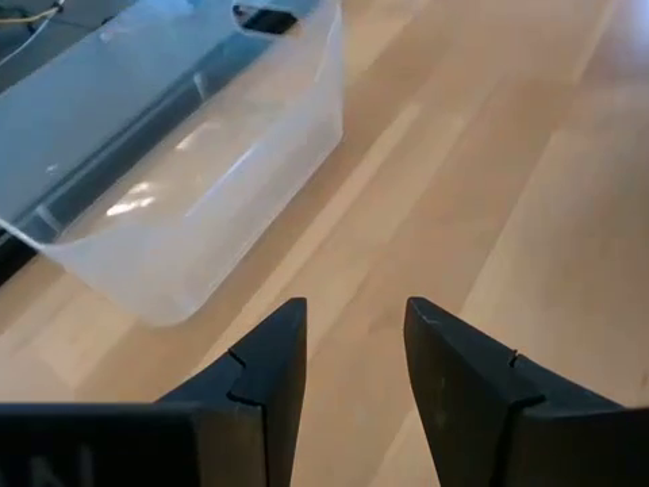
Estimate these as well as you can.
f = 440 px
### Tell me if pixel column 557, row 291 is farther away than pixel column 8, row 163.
No.

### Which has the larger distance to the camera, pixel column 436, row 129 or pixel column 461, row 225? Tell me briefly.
Looks like pixel column 436, row 129.

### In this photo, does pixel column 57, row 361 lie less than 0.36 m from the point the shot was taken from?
Yes.

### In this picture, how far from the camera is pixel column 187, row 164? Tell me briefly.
Somewhere near 0.302 m.

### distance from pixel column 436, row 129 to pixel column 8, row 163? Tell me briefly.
Roughly 0.258 m.

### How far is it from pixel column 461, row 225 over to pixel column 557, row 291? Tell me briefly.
Best guess: 0.057 m.

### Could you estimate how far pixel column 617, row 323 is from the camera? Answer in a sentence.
Its depth is about 0.192 m.

